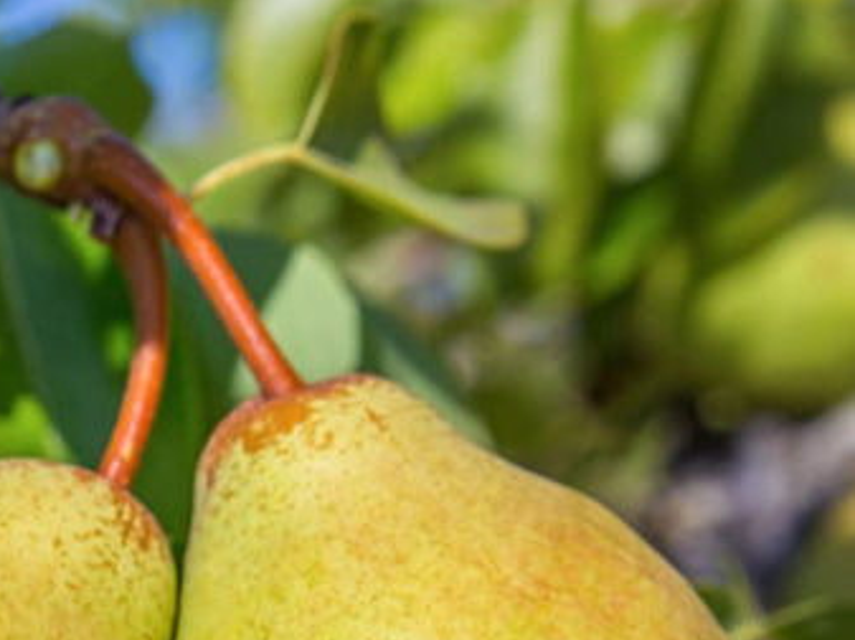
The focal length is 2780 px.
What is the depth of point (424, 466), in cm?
36.1
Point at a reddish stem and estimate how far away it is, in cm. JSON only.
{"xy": [145, 351], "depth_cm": 38.0}
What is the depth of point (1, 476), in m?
0.366
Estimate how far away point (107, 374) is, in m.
0.431
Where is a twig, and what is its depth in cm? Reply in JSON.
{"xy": [57, 158], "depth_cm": 38.6}
